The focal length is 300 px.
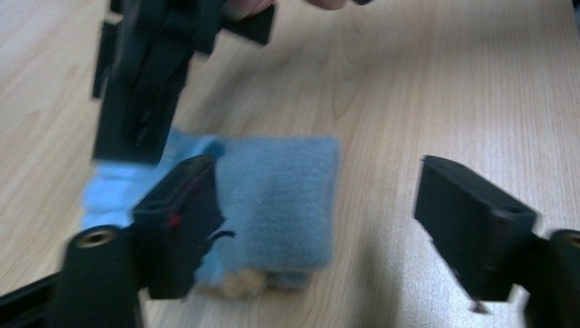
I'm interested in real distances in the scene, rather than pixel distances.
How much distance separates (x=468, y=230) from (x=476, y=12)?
0.619 feet

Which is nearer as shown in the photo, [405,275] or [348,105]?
[405,275]

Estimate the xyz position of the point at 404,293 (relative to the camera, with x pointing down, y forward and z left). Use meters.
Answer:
(0.053, 0.122, -0.047)

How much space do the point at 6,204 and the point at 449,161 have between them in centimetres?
24.2

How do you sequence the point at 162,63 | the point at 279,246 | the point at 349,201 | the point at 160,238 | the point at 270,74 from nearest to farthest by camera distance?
the point at 160,238, the point at 162,63, the point at 279,246, the point at 349,201, the point at 270,74

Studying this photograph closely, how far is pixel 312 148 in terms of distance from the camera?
148 mm

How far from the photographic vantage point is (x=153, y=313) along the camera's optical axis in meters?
0.13

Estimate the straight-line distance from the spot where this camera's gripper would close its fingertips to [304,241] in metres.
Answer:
0.03

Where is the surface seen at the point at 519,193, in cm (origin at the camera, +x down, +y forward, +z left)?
(1.3, 13.5, -10.5)

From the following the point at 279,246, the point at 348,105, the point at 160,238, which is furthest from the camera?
the point at 348,105

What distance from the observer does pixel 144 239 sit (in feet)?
0.21

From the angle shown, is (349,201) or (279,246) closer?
(279,246)

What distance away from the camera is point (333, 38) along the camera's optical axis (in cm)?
20.7

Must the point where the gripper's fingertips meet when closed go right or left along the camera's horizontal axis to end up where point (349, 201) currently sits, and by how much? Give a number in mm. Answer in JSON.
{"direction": "right", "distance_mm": 20}

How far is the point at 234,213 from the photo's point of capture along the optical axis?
0.13 meters

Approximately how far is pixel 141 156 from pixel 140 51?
44 millimetres

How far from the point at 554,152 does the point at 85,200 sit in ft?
0.77

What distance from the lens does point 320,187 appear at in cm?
13.5

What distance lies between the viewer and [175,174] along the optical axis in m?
0.08

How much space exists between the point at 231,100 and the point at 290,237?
10.7 cm

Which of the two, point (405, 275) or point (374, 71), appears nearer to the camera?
point (405, 275)

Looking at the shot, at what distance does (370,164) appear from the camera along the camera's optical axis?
15.4 centimetres

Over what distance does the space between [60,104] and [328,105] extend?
0.20 metres

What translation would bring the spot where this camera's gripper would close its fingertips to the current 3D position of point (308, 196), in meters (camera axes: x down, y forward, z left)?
(0.007, 0.018, 0.001)

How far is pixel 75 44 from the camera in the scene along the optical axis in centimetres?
26.2

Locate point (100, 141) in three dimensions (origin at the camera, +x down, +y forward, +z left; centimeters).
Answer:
(-0.8, 10.5, 6.8)

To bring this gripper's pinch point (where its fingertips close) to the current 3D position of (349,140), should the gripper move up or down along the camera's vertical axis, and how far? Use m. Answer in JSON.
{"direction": "up", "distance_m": 0.021}
